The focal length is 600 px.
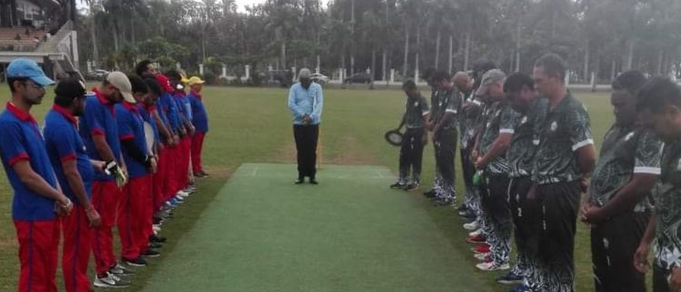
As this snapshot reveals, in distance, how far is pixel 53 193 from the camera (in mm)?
3781

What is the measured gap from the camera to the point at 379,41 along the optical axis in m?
62.5

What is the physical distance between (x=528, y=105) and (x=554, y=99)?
54cm

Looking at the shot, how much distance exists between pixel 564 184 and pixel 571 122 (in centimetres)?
46

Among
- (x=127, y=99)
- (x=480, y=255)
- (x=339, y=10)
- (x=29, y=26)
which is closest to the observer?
(x=127, y=99)

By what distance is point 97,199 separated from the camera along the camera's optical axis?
5032 mm

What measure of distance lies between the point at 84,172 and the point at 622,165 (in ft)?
12.1

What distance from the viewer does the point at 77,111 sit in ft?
14.0

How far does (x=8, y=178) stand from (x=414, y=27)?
62.2 m

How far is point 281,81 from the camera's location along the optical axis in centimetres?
5619

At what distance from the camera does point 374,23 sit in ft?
199

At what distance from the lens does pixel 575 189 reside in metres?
4.41

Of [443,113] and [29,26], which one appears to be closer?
[443,113]

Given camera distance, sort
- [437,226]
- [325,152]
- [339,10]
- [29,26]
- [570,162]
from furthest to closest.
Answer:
1. [339,10]
2. [29,26]
3. [325,152]
4. [437,226]
5. [570,162]

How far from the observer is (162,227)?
720cm

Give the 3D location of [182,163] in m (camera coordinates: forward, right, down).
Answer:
(9.01, -2.37, 0.26)

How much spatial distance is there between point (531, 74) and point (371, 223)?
3.03 m

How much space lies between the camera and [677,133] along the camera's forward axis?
9.55 ft

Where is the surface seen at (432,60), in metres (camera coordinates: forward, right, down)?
(68.56, 10.52, -9.69)

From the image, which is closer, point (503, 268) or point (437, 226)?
point (503, 268)

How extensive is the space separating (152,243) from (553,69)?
4.33 meters

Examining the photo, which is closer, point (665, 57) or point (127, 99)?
point (127, 99)

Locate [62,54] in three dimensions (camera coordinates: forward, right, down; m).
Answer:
(47.64, -22.10, -7.26)
